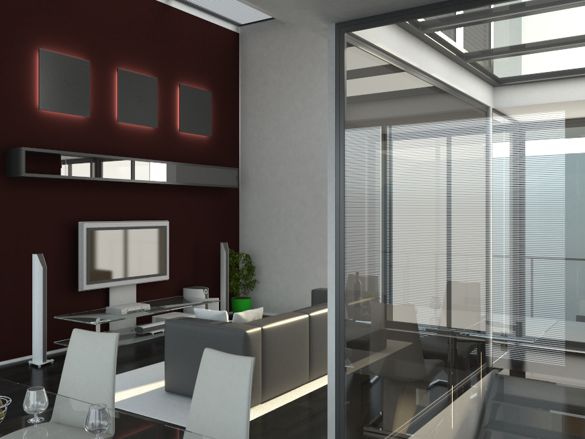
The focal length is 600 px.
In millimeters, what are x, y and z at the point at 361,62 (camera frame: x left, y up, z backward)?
(-386, 888, -3361)

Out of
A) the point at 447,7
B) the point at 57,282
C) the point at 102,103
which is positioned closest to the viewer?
the point at 447,7

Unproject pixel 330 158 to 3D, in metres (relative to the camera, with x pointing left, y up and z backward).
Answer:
(-0.22, 0.36, -3.47)

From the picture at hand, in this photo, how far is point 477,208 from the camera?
3.02m

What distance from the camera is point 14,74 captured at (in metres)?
6.34

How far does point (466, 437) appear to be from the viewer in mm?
3060

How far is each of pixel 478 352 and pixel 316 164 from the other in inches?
237

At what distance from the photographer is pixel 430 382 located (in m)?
3.16

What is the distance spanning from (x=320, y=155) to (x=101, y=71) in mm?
3265

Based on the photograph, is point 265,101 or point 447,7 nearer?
point 447,7

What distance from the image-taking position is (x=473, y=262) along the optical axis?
9.94 ft

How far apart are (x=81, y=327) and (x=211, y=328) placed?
112 inches

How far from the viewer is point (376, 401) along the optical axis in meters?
3.33

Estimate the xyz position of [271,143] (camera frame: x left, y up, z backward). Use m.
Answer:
(0.34, 1.18, -9.26)

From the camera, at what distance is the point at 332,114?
11.4 feet

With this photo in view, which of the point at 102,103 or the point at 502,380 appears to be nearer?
the point at 502,380

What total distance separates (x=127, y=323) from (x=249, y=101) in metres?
3.99

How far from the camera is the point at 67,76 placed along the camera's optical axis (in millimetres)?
6831

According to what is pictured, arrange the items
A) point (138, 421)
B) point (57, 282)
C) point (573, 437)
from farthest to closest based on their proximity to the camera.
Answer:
point (57, 282), point (573, 437), point (138, 421)

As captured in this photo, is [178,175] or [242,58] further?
[242,58]

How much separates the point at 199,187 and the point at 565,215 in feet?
21.6

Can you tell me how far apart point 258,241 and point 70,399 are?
6.70 m

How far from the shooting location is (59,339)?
6.84 m
